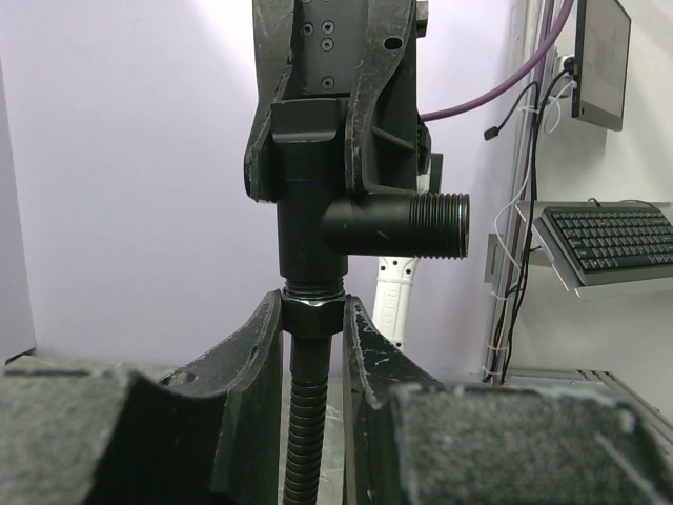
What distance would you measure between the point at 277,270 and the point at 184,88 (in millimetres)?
397

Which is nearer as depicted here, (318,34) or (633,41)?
(318,34)

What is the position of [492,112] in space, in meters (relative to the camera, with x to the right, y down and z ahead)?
(0.303, -0.275, 0.786)

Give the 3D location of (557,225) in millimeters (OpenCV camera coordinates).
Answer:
(363, -48, 667)

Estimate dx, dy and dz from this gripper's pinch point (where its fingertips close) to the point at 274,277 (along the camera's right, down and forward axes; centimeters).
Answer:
(-11.9, 2.8, 71.0)

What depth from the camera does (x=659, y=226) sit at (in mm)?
765

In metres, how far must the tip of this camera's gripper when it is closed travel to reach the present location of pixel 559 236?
0.626

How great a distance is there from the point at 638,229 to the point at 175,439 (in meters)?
0.901

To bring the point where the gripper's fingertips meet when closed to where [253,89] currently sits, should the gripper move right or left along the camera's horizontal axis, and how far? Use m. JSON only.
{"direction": "left", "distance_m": 0.149}

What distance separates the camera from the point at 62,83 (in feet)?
2.611

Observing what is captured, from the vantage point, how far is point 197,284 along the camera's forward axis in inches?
34.32

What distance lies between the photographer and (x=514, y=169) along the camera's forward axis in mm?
775

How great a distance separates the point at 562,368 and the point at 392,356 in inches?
40.67

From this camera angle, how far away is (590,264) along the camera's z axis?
0.639m

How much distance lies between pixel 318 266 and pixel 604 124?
30.32 inches

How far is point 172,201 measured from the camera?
83.5 centimetres

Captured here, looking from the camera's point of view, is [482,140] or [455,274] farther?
[455,274]

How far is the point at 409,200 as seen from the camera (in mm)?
123

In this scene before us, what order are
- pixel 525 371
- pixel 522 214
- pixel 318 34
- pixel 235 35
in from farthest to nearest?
pixel 525 371
pixel 235 35
pixel 522 214
pixel 318 34

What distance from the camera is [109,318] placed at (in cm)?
90.1

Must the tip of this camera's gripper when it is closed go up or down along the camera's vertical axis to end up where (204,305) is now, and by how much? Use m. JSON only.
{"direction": "down", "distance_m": 0.090}

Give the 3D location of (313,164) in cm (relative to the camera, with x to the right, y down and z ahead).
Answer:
(-0.6, -2.8, 12.6)

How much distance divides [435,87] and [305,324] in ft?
2.546

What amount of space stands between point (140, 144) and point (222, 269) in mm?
297

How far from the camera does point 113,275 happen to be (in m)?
0.878

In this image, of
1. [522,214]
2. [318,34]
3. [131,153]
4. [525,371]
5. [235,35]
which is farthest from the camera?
[525,371]
